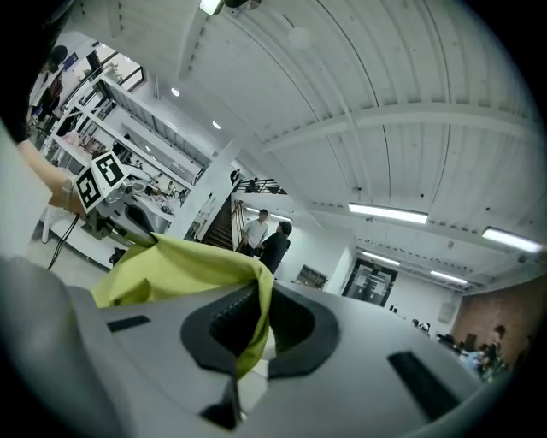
**The spot at (178, 179) is how far from the camera?**
1.16 m

**The spot at (276, 177) is how far from the camera?**
2.55 m

**The spot at (333, 119) is how far from the camera?**
1.10 m

**The spot at (291, 268) is how far from the camera?**
4.04 m

**The spot at (202, 186) is how far from the camera?**
1.71 m

**The spot at (322, 139) is how far from the camera?**
1.50 m

**The spot at (291, 268) from the spot at (178, 179), distance?**
3.92 m

**In this picture, how far from the camera is the spot at (320, 174)?**
2.18 m

